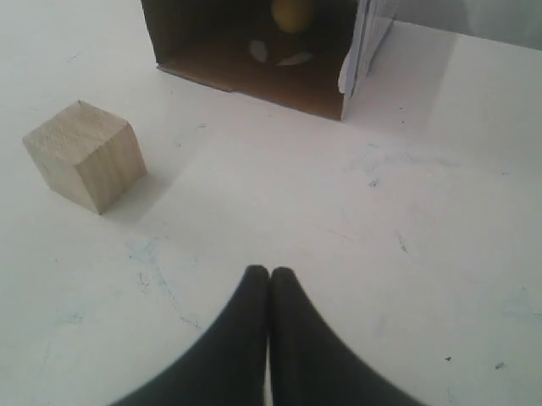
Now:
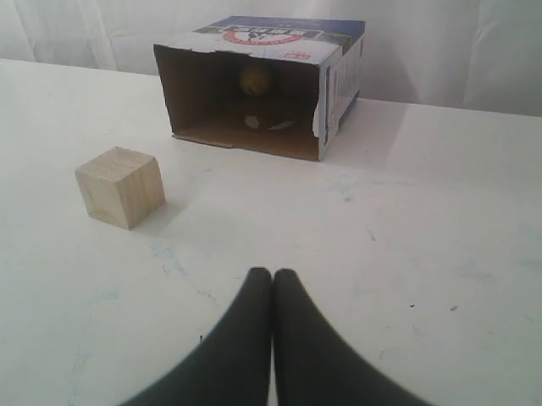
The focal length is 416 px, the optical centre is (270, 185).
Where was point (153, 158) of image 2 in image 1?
[126, 124]
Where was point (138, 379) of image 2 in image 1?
out of view
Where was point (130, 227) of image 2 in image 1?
[101, 212]
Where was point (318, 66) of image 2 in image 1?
[357, 0]
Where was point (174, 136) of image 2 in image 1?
[159, 68]
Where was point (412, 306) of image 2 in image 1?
[447, 359]
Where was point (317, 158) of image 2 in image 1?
[339, 117]
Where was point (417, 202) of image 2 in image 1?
[462, 194]
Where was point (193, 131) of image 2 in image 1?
[184, 62]
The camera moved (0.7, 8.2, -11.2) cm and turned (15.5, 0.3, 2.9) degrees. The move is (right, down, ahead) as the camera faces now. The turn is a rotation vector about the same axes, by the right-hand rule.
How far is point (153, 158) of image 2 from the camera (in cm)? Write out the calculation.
Match in image 1: (126, 124)
Lens distortion: small
Corrected for the turn = (126, 124) rotated by (-15.5, -0.3, -2.9) degrees = (124, 245)
Parallax in y = 245 - 158 = 87 px
Pixels from centre = 245 - 185 = 60 px
Depth = (focal length * move down - pixels from centre * move ahead) / parallax = (416 * 8.2 - 60 * (-11.2)) / 87 = (3411.2 - (-672)) / 87 = 4083.2 / 87 = 46.9 cm
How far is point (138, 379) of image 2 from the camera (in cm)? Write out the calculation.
Match in image 1: out of view, so can't triangulate
Depth ~ 31.2 cm
